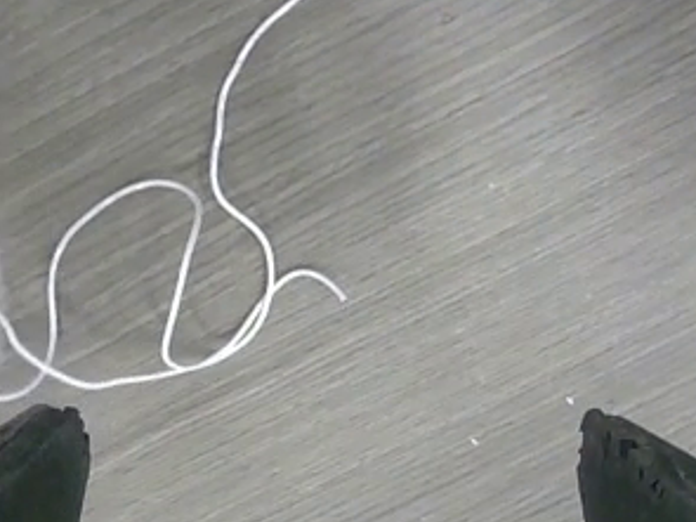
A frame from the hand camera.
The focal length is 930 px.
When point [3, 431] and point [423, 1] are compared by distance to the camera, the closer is point [3, 431].
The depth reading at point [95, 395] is 292 mm.
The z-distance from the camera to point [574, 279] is 296 mm.
